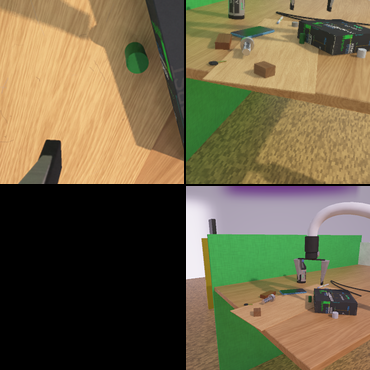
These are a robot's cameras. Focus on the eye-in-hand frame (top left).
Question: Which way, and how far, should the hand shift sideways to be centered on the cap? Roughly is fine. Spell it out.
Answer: Left by seven millimetres

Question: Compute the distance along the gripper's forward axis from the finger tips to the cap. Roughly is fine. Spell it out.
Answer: Seventy-six millimetres

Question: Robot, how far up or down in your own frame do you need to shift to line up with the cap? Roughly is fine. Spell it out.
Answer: Up by thirty-one millimetres

